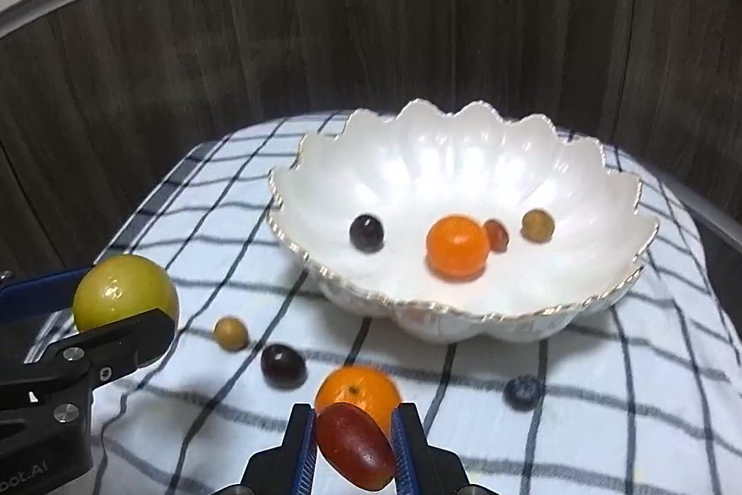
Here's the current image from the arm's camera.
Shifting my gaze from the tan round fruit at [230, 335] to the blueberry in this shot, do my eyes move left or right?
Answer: right
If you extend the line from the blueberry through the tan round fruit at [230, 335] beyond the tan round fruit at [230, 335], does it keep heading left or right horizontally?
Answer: left
